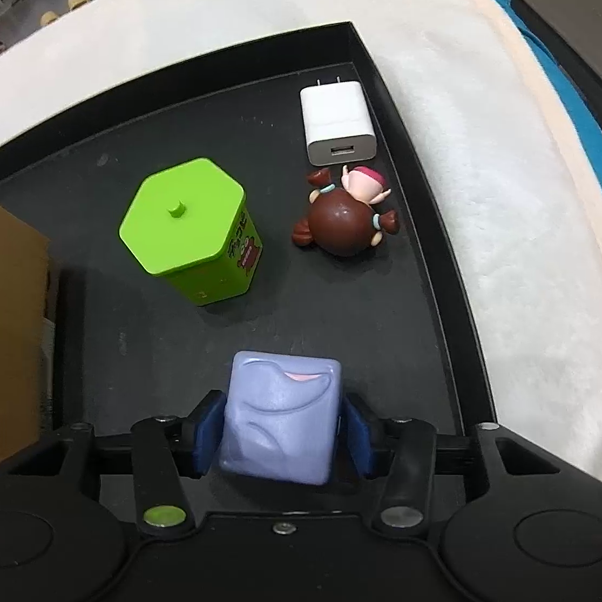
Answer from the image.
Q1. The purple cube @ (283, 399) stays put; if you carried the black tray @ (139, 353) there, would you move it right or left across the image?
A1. Right

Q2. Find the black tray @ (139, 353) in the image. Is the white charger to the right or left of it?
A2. Right

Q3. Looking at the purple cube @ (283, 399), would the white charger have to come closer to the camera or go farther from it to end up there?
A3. Closer

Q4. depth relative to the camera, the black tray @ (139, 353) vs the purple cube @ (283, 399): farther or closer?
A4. Farther

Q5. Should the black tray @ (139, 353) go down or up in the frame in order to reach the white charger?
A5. Up

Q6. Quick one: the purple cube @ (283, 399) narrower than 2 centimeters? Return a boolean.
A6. False

